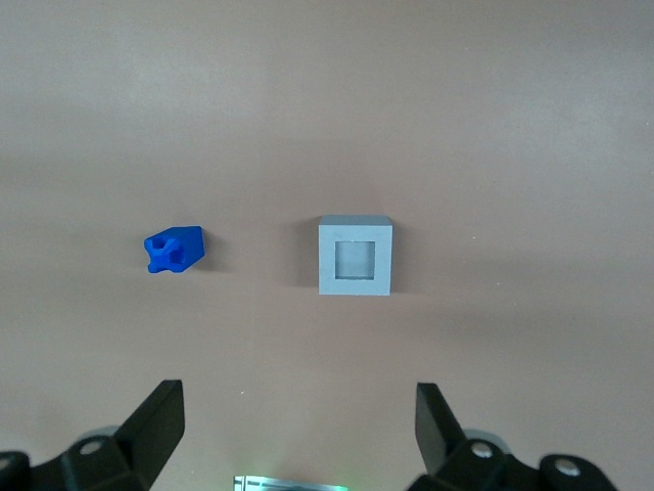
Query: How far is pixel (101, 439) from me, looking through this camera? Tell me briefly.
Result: 4.3 inches, roughly.
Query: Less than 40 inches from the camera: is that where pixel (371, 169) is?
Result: yep
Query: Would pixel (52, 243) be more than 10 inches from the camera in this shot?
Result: yep
